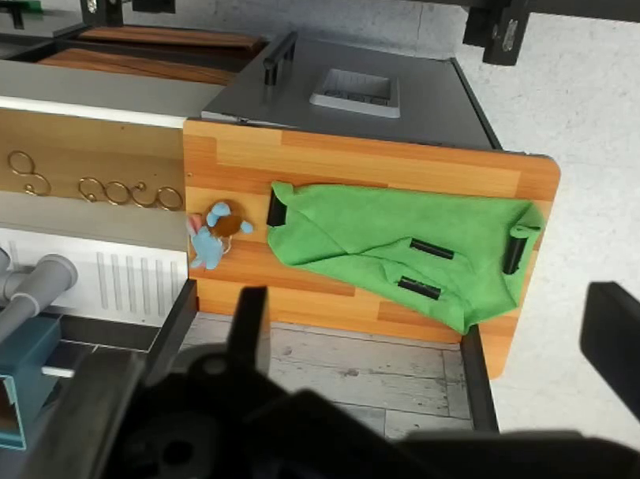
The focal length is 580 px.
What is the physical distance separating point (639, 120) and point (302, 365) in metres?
0.82

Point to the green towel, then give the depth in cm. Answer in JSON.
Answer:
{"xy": [383, 226], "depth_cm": 64.1}

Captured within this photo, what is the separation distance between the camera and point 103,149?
774mm

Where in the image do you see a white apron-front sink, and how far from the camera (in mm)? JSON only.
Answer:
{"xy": [59, 89], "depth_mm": 696}

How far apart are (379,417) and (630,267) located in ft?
2.81

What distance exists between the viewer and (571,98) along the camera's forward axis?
1.07 metres

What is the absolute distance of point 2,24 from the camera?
1026 mm

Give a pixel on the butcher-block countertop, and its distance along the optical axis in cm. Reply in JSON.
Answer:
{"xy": [374, 164], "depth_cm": 62.1}

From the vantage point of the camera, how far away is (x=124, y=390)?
0.10m

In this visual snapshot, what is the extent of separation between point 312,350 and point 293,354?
0.02 m

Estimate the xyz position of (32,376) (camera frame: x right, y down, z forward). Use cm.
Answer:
(-33.1, 15.9, 67.7)

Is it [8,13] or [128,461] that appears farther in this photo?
[8,13]

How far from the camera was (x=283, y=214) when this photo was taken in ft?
2.15

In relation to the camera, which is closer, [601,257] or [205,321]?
[205,321]

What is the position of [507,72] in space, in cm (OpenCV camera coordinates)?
(34.8, -31.1, 106.6)

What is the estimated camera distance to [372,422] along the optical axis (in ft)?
1.86

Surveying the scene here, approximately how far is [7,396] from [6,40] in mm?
594

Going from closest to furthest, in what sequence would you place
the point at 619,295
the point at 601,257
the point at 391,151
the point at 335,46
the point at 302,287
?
the point at 619,295, the point at 391,151, the point at 302,287, the point at 335,46, the point at 601,257

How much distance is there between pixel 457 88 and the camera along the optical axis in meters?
0.86

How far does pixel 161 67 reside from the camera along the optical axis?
0.90 metres
